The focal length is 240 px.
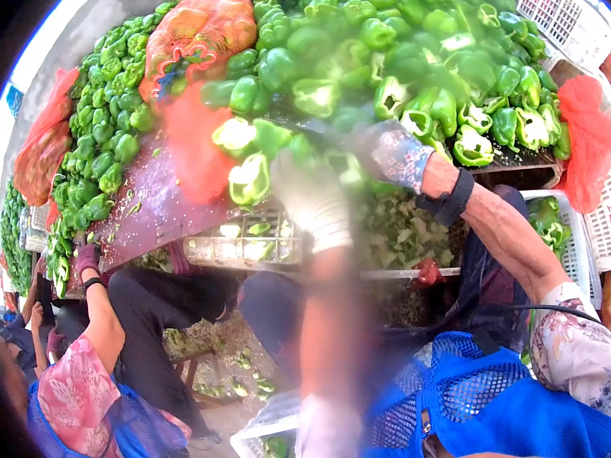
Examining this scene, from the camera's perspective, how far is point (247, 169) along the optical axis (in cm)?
40.4

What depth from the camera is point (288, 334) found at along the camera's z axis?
326 millimetres

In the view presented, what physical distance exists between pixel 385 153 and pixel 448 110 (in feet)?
0.66

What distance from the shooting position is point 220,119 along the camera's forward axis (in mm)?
433

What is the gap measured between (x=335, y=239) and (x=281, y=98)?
35.7cm

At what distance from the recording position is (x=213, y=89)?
0.43 metres

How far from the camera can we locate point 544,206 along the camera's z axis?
366 mm

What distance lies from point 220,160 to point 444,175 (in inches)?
14.94

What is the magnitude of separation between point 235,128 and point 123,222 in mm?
441

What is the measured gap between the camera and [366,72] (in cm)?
41.2

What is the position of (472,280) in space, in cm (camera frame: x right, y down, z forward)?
(29.9, 9.2, 34.0)

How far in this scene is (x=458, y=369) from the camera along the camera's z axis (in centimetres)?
25.8

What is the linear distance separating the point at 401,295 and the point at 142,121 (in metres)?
0.98

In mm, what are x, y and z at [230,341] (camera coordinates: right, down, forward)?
(-283, 400, 753)

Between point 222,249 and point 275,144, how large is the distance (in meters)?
0.23

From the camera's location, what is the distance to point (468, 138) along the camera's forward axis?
0.33 m

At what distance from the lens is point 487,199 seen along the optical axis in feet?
0.71

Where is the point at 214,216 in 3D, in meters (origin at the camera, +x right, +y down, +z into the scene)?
(-0.186, -0.026, 0.451)
